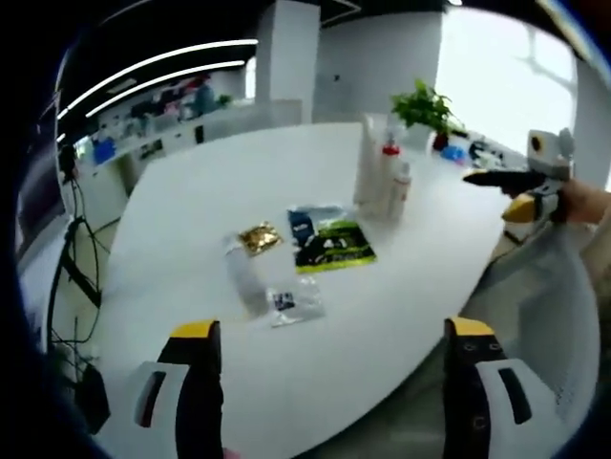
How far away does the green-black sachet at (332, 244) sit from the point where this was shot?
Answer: 308 millimetres.
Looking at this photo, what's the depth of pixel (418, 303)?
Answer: 235 millimetres.
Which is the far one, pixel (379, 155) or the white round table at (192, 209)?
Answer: The white round table at (192, 209).
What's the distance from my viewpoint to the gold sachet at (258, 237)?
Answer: 313 millimetres.
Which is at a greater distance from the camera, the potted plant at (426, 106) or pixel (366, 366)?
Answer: The potted plant at (426, 106).
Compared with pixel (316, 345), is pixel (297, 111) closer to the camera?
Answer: No.
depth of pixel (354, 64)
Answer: 2144 millimetres.
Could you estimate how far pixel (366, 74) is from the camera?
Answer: 2118 millimetres.
